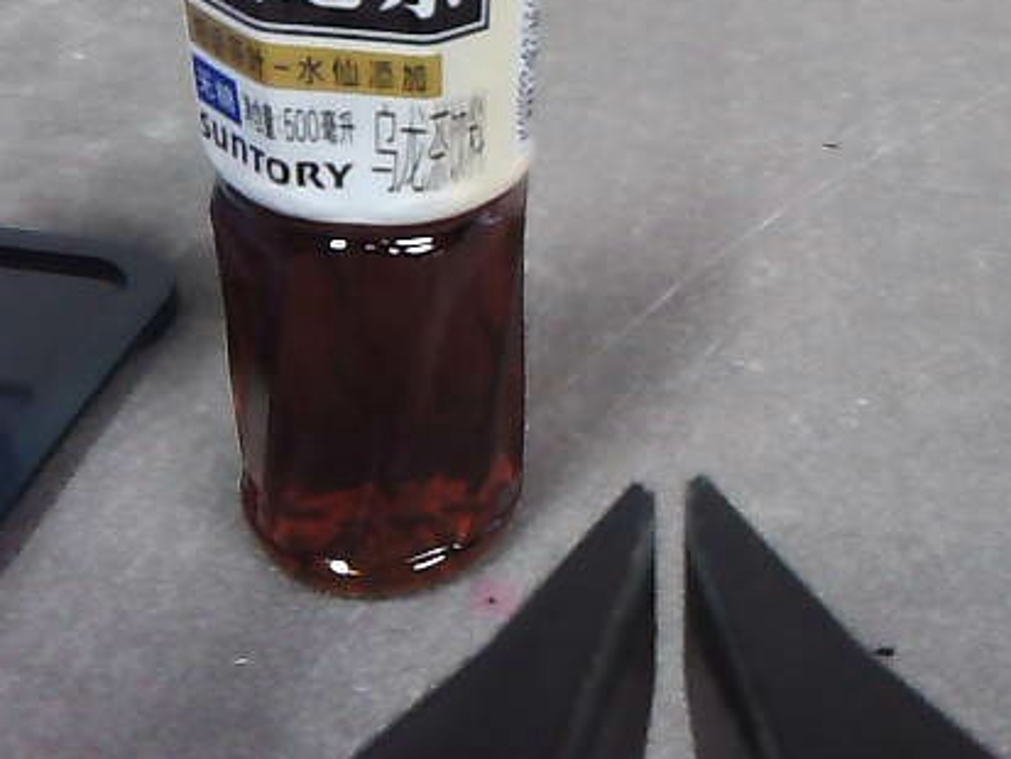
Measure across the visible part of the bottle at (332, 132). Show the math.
Actual span ≈ 5.5 cm
Edge pixels: (201, 132), (527, 132)
Span in the image = 527 − 201 = 326 px
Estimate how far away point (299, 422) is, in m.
0.217
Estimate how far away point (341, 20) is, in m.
0.168
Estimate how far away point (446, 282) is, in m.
0.203
